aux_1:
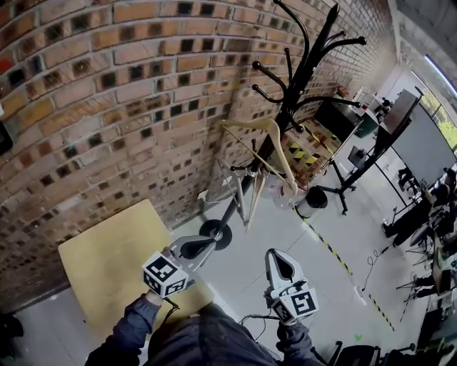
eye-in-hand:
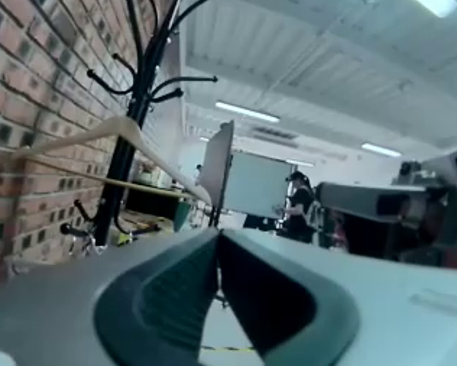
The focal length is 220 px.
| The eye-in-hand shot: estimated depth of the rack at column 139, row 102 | 0.47 metres |
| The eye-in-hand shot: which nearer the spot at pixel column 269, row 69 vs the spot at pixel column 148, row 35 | The spot at pixel column 148, row 35 |
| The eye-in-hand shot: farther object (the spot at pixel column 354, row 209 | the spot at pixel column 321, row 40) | The spot at pixel column 321, row 40 |
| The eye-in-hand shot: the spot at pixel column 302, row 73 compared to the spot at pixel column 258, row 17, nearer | The spot at pixel column 258, row 17 |
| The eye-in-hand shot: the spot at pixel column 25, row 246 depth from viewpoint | 0.52 metres |
